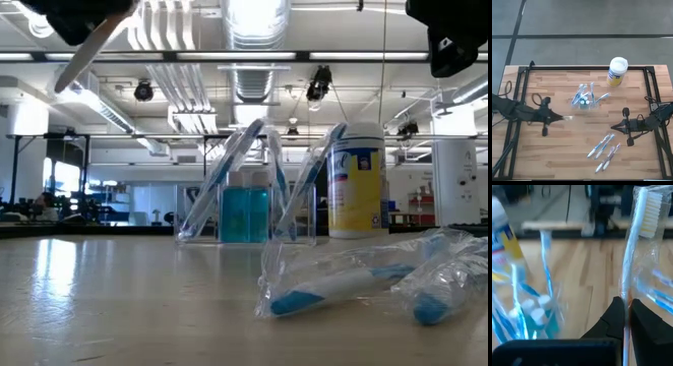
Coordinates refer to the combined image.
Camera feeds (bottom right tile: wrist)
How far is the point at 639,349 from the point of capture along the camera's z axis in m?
0.07

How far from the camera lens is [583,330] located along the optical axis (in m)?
0.36

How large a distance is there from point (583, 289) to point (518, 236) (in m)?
0.43

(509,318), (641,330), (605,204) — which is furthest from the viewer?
(605,204)

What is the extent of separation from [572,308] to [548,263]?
0.750 ft

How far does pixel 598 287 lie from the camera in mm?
459

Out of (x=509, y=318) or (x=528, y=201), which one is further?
(x=528, y=201)

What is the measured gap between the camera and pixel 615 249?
60.2cm

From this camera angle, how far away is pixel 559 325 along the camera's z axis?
1.204ft

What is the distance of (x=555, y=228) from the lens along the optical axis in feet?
2.52

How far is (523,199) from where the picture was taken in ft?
13.55

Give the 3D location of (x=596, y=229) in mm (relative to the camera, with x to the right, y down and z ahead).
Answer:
(60, -188, 666)

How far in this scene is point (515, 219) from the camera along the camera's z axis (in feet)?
10.75

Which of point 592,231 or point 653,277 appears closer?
point 653,277

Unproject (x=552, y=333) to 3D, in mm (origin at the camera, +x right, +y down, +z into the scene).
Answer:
(-55, 108, 314)

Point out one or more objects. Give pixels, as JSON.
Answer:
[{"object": "clear wrapper", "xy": [642, 230]}]

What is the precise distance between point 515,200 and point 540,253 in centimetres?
403.0

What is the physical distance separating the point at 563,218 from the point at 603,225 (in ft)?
8.81
